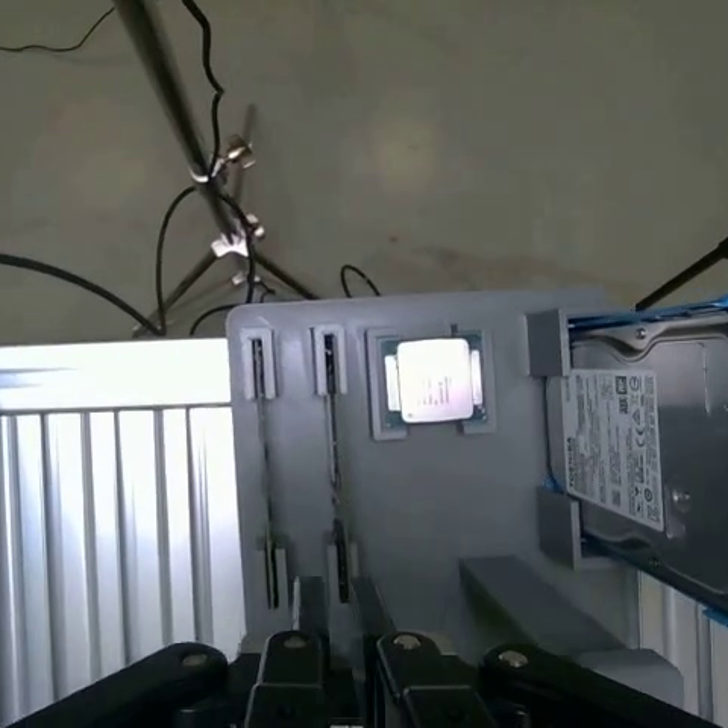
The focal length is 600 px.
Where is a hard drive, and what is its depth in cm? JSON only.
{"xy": [662, 413], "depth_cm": 22.1}
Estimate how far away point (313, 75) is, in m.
1.177
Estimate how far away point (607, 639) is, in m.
0.212
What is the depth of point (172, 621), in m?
0.326
